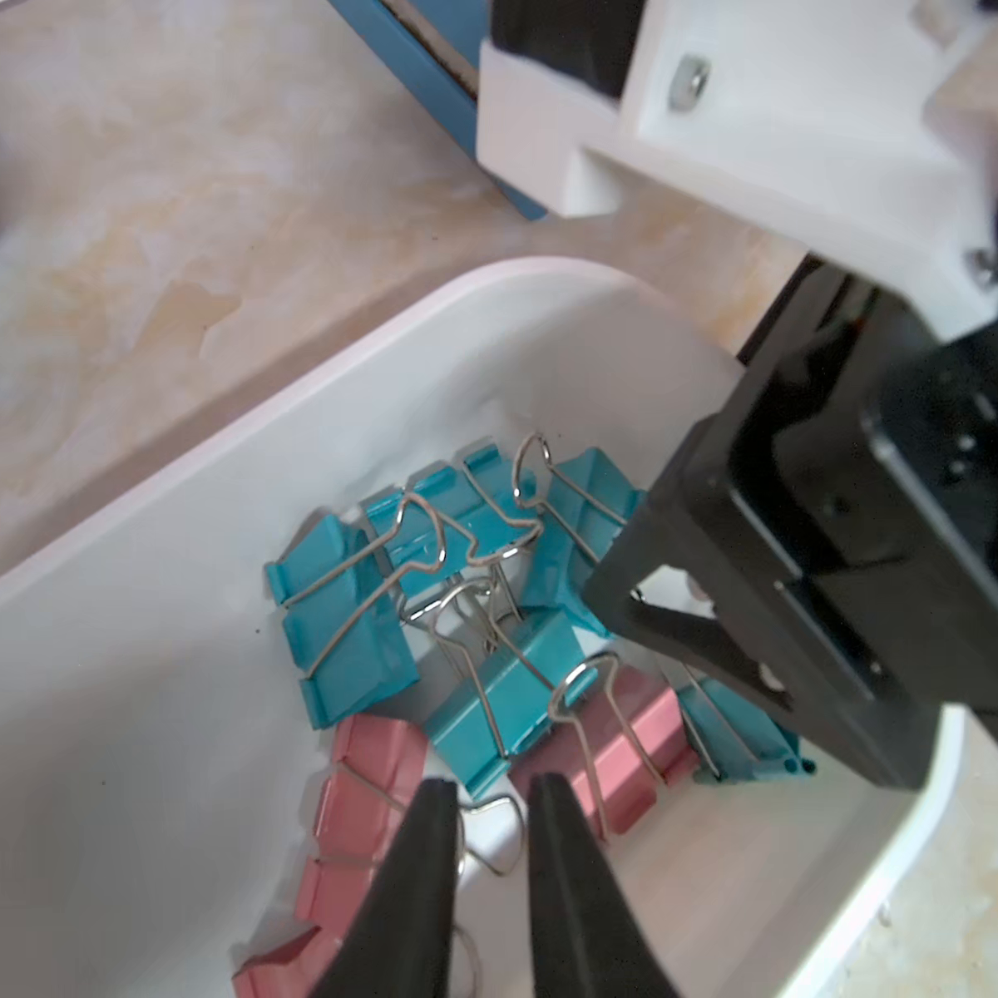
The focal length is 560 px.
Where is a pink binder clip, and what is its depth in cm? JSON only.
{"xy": [624, 729], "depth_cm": 15.4}
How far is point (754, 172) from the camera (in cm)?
8.0
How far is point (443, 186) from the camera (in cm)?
24.8
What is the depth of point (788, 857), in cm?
12.5
